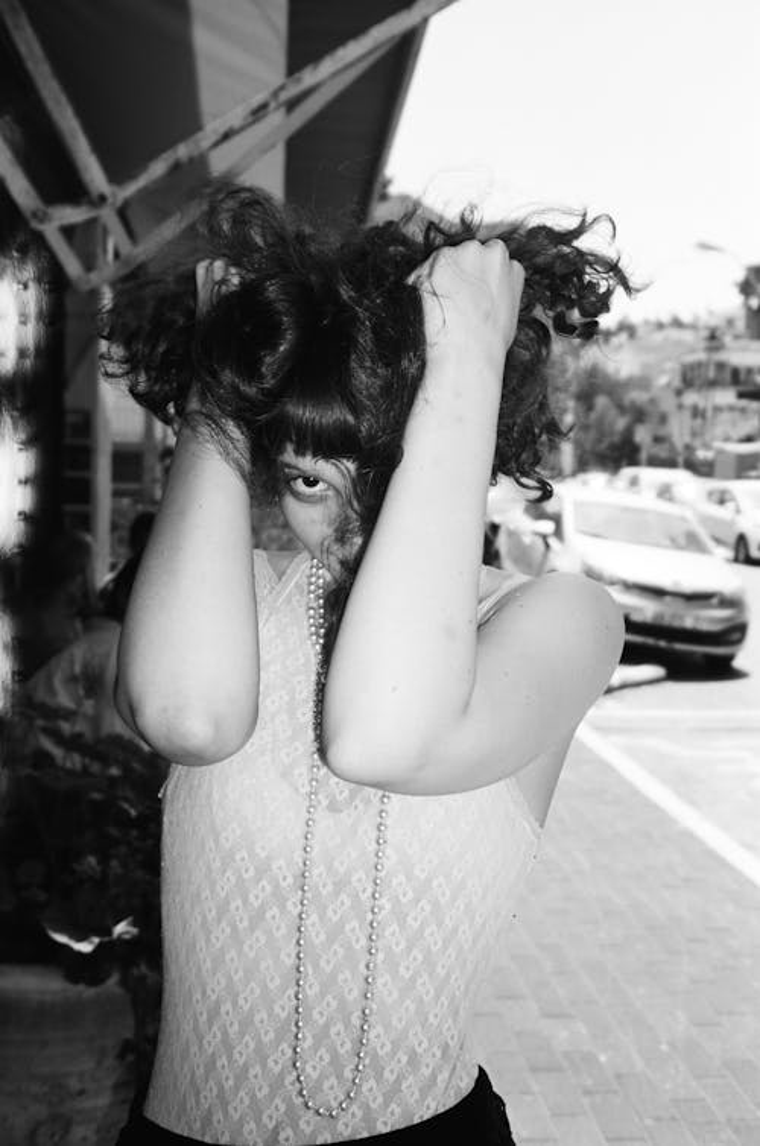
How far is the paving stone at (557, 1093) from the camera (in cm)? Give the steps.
Edges: (535, 1091), (583, 1091)
Physical size ≈ 15.4 cm
Size in pixels = 583 - 535 = 48 px
Focal length ≈ 1130 px
Depth = focal length · physical size / size in pixels = 1130 · 15.4 / 48 = 362.5 cm
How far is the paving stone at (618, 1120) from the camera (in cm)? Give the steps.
Edges: (594, 1125), (642, 1125)
Physical size ≈ 14.8 cm
Size in pixels = 642 - 594 = 48 px
Depth = focal length · physical size / size in pixels = 1130 · 14.8 / 48 = 348.4 cm
